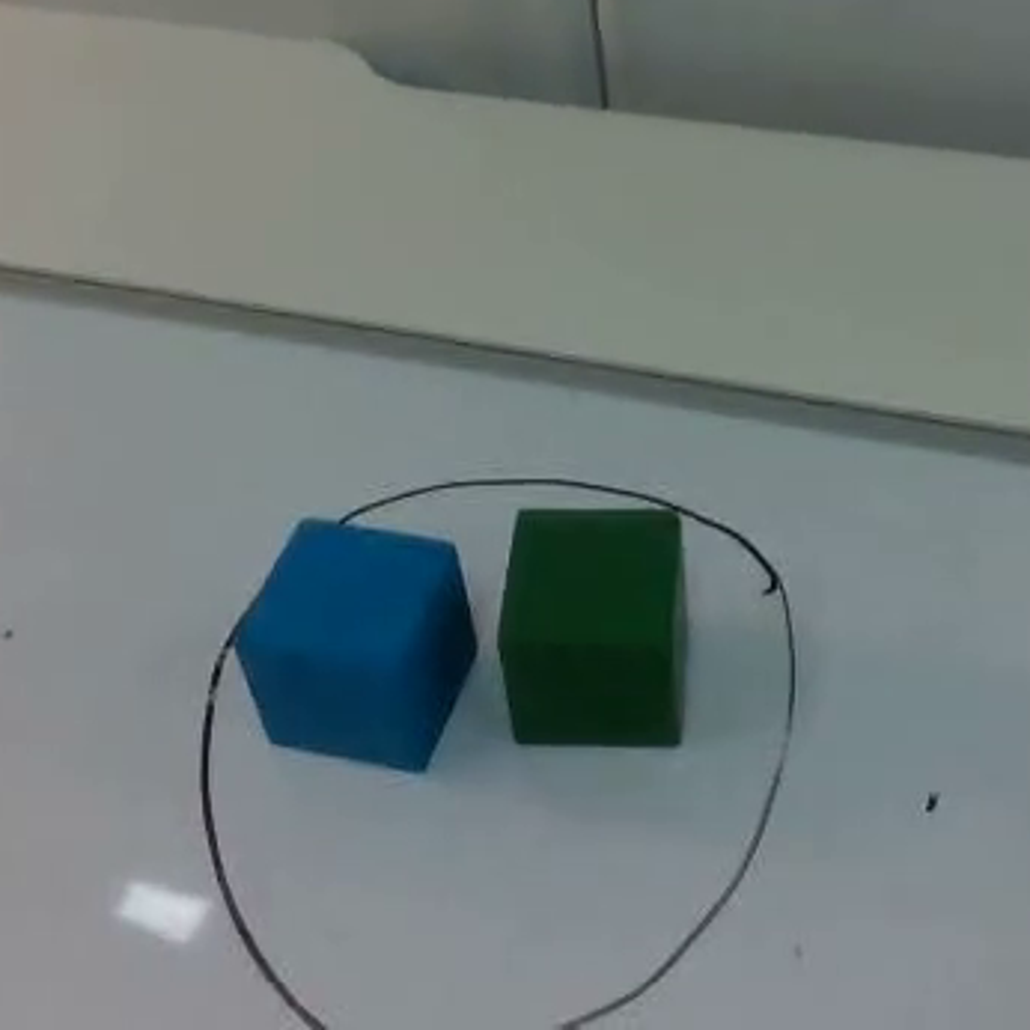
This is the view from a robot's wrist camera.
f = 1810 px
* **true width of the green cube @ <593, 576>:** 50 mm
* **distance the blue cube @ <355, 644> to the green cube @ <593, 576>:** 68 mm
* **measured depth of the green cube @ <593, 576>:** 506 mm
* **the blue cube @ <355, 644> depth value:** 498 mm
